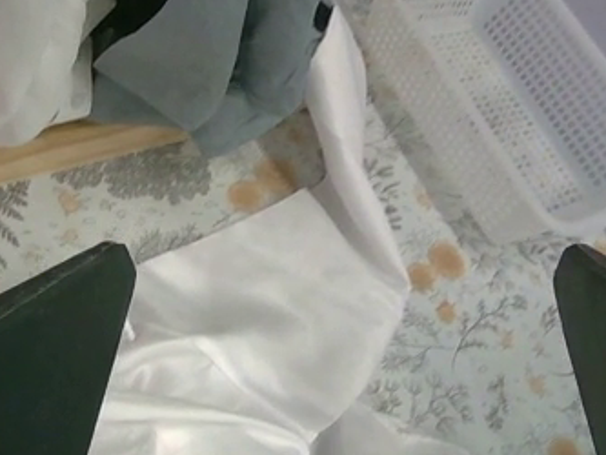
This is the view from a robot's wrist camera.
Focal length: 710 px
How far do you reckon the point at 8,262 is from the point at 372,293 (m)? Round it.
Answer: 0.28 m
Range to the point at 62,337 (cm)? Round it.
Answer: About 12 cm.
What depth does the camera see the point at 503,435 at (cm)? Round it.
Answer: Looks like 60 cm.
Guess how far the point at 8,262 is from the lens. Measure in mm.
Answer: The depth is 505 mm.
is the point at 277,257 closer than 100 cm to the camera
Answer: yes
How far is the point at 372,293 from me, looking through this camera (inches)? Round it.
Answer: Approximately 23 in.
